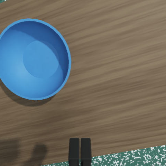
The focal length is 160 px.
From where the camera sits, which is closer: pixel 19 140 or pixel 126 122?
pixel 126 122

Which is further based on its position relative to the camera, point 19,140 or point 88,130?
point 19,140

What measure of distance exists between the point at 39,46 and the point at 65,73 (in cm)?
6.0

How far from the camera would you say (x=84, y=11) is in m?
0.225

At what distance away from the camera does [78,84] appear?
0.818ft

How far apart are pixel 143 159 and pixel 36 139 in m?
0.186

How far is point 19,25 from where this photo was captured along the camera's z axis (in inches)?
8.44

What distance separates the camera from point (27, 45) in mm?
243

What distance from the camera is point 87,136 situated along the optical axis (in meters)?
0.267

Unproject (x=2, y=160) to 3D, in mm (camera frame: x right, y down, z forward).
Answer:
(-156, 149, 303)

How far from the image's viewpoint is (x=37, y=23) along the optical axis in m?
0.211

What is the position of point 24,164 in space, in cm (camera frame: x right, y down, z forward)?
(-11.2, 15.5, 29.8)

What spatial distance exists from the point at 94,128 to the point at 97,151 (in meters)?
0.043

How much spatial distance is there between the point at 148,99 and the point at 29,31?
0.666 ft

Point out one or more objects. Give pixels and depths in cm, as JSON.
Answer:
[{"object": "bowl", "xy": [32, 59], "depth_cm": 24.7}]

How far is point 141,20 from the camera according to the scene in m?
0.218

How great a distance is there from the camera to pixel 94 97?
251 millimetres
